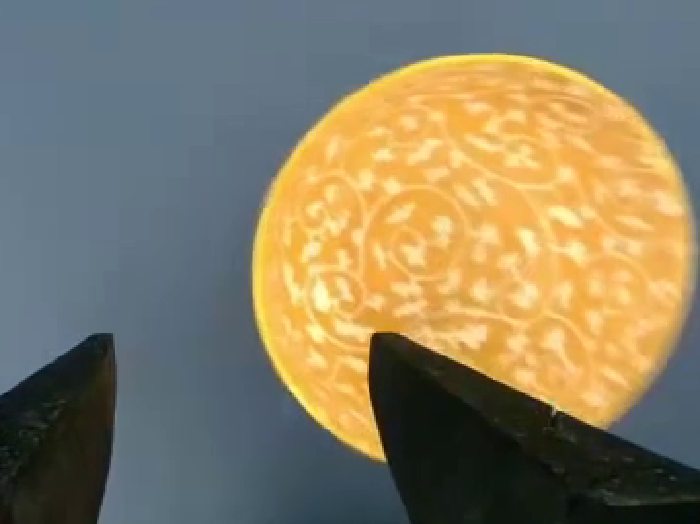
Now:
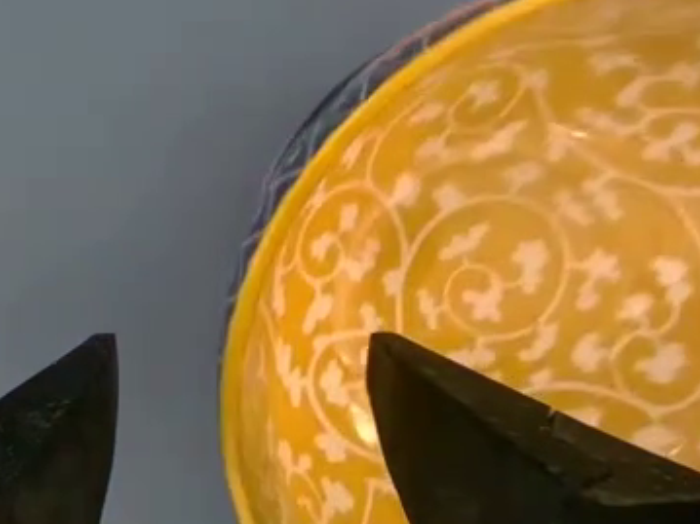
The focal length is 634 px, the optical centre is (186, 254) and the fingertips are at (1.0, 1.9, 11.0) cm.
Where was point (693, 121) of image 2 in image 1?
[527, 144]
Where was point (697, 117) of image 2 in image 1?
[528, 141]
